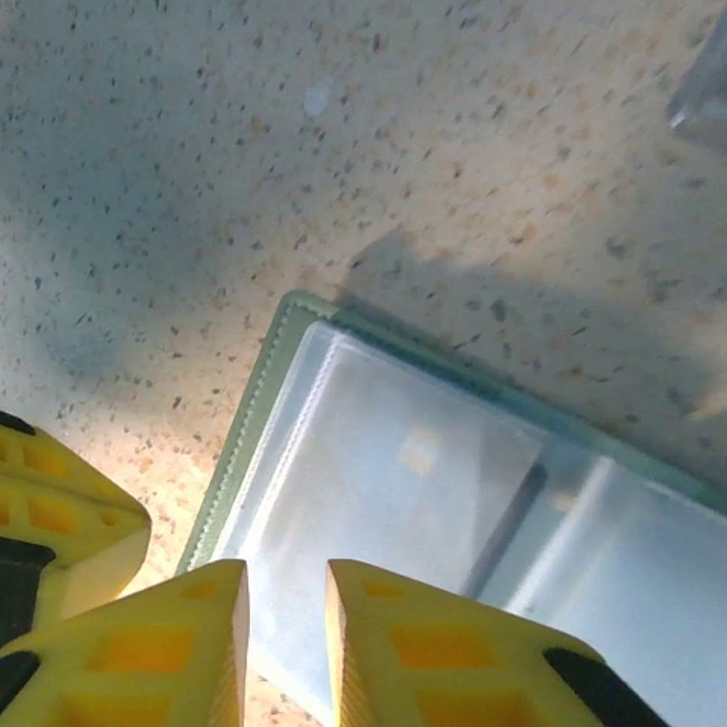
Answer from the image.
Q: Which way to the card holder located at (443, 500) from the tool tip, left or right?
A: Hmm, right.
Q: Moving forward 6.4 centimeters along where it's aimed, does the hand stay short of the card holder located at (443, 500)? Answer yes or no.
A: No.
